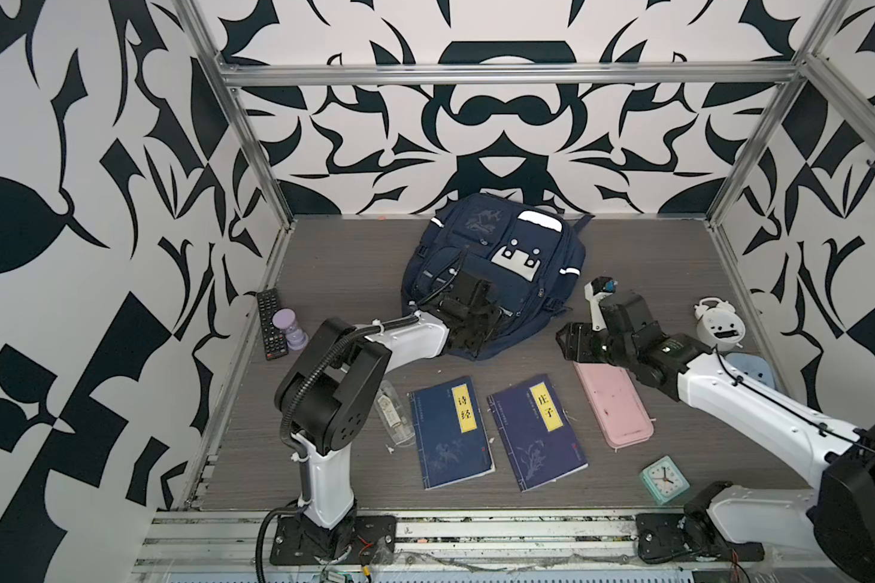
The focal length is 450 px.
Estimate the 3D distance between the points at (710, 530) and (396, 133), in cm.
98.6
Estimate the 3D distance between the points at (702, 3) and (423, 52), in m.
0.551
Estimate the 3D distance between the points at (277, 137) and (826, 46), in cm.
119.1
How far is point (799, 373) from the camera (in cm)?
96.8
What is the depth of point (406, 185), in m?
1.211
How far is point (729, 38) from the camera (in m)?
0.927
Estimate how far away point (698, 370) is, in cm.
57.1
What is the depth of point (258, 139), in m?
1.094
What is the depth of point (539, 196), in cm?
125.0
